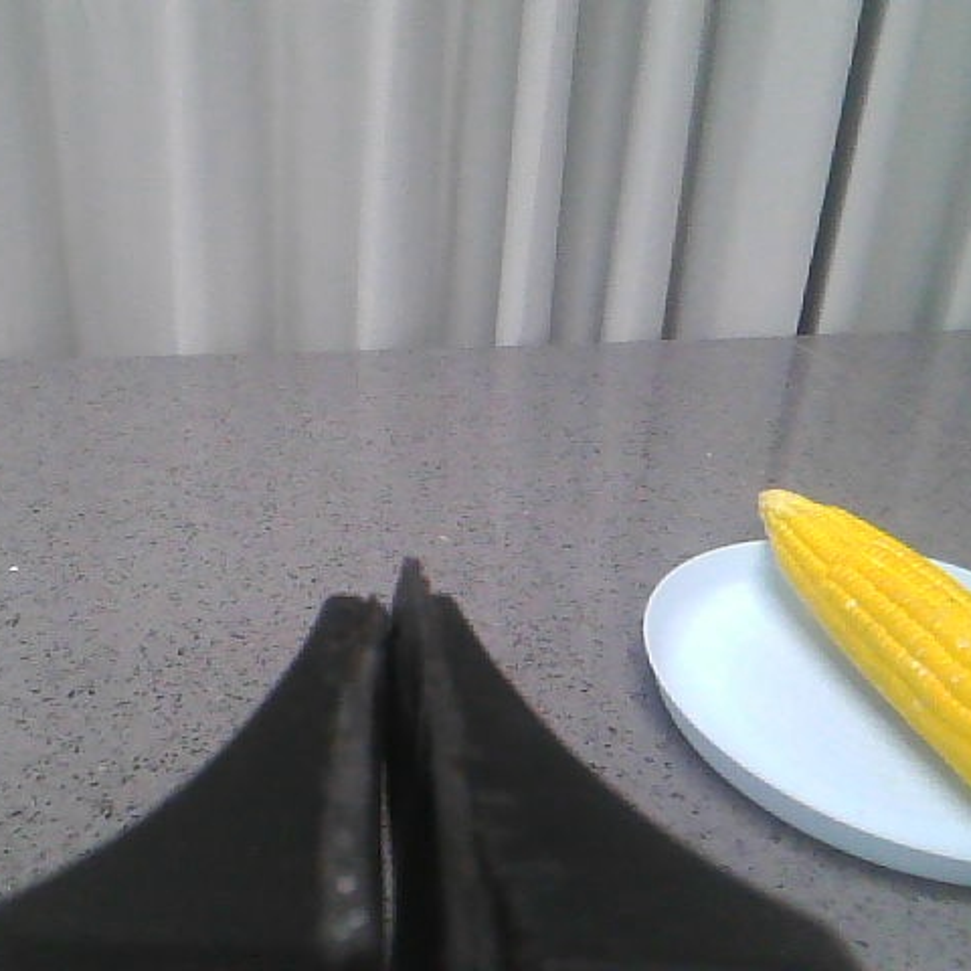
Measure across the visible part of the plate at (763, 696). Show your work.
Actual span ≈ 14.8 cm
Edge pixels: (666, 576), (948, 881)
Span in the image = √((948 − 666)² + (881 − 576)²) = 415 px
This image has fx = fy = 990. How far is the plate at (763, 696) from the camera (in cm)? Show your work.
Depth = focal length × actual span / span in the image = 990 × 14.8 / 415 = 35.3 cm
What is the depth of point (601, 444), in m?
0.594
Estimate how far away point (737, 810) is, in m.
0.331
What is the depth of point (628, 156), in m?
0.732
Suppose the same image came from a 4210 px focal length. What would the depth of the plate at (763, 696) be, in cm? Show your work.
Depth = focal length × actual span / span in the image = 4210 × 14.8 / 415 = 150.1 cm
